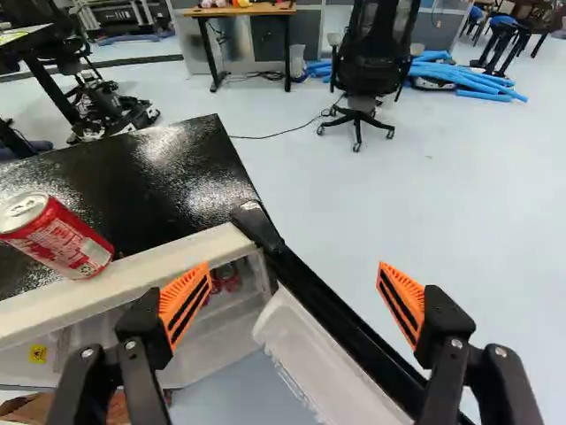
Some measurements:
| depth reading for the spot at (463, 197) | 1.4 metres. |
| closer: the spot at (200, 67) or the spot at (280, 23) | The spot at (280, 23). |
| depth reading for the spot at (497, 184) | 1.5 metres. |
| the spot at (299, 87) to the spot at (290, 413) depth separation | 1.8 metres. |
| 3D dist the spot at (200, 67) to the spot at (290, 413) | 3.6 metres. |
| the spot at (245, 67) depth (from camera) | 2.7 metres. |
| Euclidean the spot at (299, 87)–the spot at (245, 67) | 0.8 metres. |
